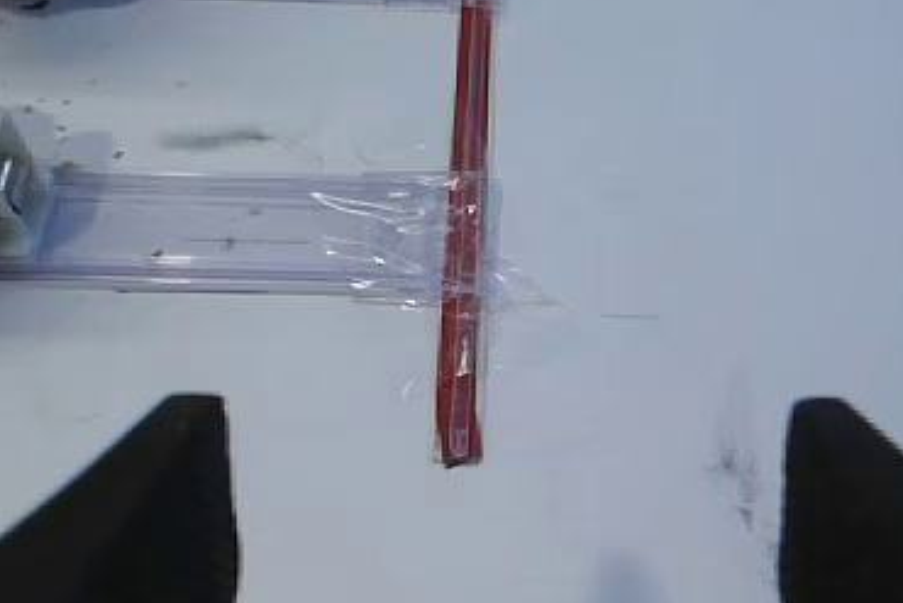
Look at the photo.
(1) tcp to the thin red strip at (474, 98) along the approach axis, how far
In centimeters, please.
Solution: 24.8 cm
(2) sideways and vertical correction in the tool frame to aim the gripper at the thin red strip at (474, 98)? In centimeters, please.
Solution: 0.9 cm to the left / 4.4 cm down
